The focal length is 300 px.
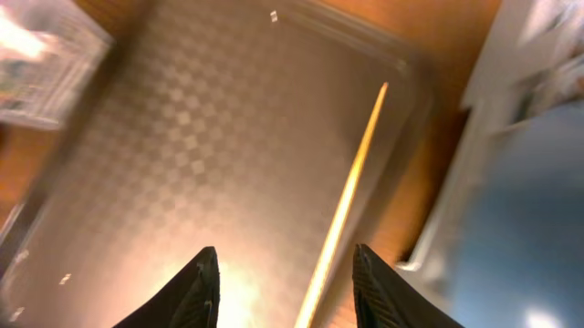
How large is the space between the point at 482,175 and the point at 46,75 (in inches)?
13.78

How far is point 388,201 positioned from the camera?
0.866 ft

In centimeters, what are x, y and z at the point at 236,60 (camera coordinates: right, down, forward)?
(-5.1, -9.9, 28.7)

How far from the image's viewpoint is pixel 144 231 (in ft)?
0.89

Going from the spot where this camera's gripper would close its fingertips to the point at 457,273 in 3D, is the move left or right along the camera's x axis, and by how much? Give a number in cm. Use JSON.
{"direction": "right", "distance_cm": 10.8}

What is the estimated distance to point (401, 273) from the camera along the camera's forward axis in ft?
0.77

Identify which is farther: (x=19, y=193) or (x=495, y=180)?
(x=19, y=193)

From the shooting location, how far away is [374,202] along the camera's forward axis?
26.5 centimetres

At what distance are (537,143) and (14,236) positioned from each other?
43.4 cm

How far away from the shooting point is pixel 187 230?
27.1 centimetres

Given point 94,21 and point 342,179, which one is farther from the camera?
point 94,21

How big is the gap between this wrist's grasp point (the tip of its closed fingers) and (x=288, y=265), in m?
0.18

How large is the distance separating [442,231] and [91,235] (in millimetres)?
302

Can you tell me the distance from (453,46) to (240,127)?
217 millimetres

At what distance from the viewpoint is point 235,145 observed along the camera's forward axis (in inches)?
10.93

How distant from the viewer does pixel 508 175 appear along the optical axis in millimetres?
185

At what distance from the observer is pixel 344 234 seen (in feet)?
0.86

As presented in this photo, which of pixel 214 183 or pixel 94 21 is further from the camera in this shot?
pixel 94 21

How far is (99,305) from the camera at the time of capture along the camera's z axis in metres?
0.27

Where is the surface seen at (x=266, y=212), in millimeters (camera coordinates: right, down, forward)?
(-20, 46, 269)

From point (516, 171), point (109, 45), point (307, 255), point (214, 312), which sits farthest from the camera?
point (109, 45)

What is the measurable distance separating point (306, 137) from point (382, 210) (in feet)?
0.31

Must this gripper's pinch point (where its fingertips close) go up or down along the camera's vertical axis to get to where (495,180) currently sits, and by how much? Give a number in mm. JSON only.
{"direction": "up", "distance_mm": 23}

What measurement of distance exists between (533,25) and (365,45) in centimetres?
12.7

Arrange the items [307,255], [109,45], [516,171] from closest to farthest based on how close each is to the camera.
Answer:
[516,171]
[307,255]
[109,45]

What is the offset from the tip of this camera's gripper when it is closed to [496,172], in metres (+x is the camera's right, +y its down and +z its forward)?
(0.132, -0.028, 0.092)

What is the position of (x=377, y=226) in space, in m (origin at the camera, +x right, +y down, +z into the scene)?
(0.078, 0.057, 0.262)
